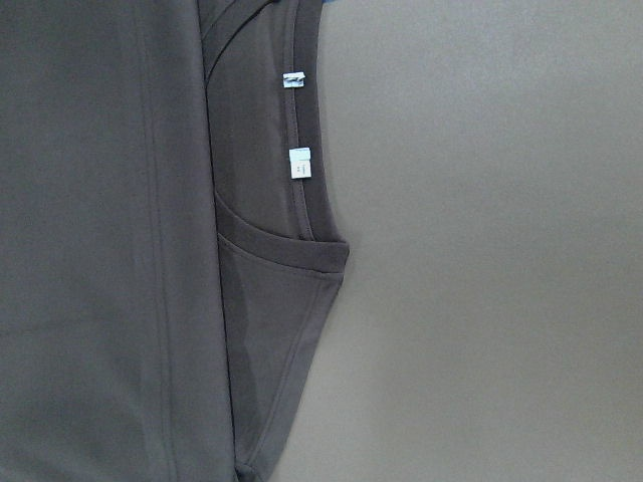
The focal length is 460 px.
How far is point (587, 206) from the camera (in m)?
0.255
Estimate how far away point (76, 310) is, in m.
0.322
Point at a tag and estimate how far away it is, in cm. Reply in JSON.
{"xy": [299, 156], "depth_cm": 29.0}
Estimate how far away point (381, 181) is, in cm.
28.1
